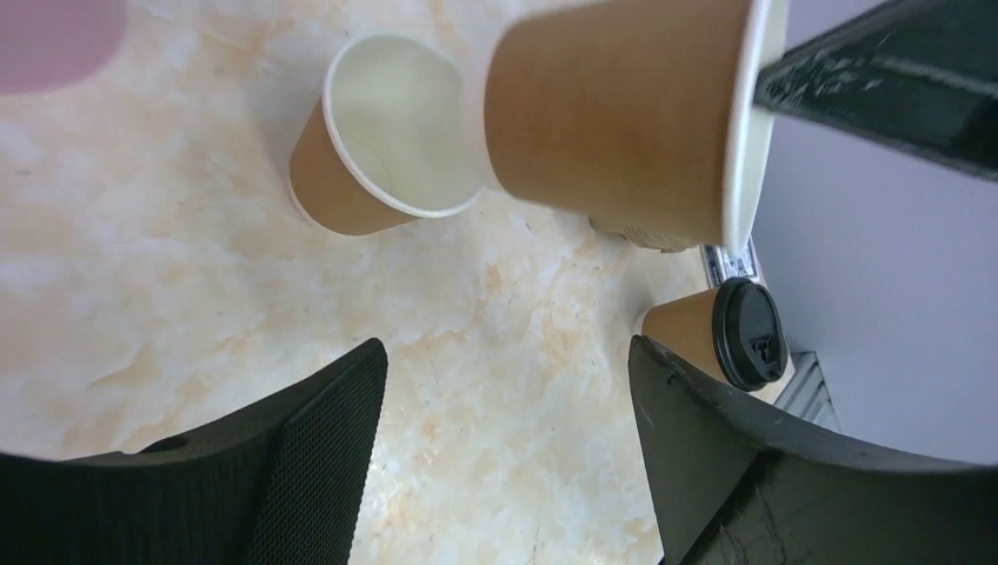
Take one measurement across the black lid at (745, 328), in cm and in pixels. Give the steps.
Real span ≈ 8.4 cm
Edges: (732, 279), (761, 386)
Span in the image = √((761 − 732)² + (386 − 279)²) = 111 px
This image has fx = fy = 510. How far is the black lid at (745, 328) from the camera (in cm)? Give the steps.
Depth = focal length × real span ÷ span in the image = 510 × 8.4 ÷ 111 = 38.6 cm
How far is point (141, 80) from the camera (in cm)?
24.4
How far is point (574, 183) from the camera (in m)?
0.161
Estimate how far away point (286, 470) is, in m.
0.081
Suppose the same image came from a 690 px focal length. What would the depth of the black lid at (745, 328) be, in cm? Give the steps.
Depth = focal length × real span ÷ span in the image = 690 × 8.4 ÷ 111 = 52.2 cm
